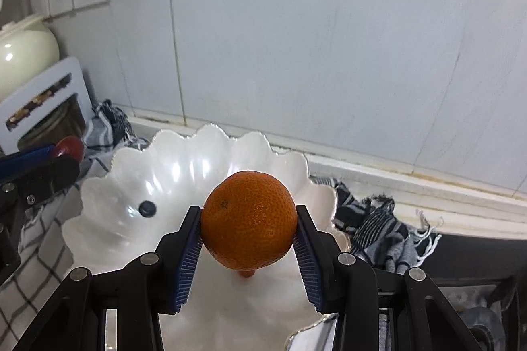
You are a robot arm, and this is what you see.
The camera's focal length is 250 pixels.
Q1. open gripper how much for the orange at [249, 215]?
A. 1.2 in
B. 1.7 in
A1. B. 1.7 in

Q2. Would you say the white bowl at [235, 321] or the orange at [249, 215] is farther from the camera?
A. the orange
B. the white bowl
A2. B. the white bowl

